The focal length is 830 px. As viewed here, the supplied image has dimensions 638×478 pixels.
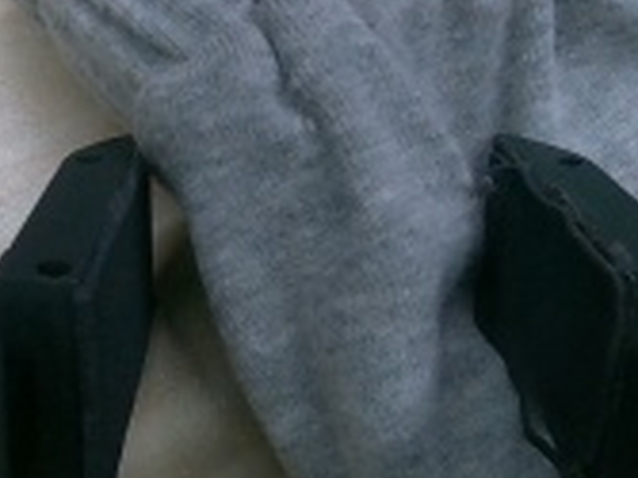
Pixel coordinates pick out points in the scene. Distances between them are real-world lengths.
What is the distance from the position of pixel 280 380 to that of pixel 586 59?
0.063 metres

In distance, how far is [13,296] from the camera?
6.7cm

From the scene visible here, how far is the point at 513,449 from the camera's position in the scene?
0.310ft

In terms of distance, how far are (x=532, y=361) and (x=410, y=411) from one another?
0.013 m

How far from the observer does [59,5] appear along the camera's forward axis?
0.087 metres

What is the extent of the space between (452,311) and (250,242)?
24 millimetres

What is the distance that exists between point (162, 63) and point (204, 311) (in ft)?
0.099

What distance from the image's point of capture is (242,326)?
8.8 cm

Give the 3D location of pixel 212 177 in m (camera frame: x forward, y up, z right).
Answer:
(0.087, 0.007, -0.011)

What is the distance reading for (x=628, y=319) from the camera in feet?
0.235

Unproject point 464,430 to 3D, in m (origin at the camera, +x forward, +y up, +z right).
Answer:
(0.094, -0.021, 0.015)

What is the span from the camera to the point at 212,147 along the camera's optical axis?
0.284 feet

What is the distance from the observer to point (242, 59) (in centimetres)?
8.6

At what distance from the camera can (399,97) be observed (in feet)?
0.295

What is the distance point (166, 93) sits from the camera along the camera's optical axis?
86 millimetres

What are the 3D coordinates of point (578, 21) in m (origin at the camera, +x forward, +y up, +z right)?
(0.114, 0.030, 0.035)

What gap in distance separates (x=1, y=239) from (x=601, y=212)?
0.244 feet

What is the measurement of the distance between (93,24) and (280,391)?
44 millimetres
